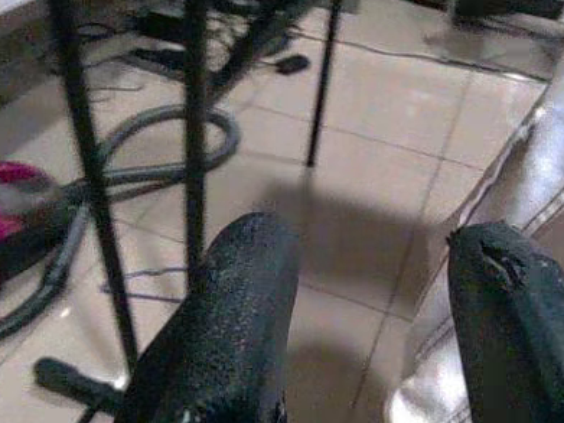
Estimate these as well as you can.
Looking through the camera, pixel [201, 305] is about 7 cm away.
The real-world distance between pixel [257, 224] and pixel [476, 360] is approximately 4 cm.
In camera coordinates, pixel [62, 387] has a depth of 92 cm.
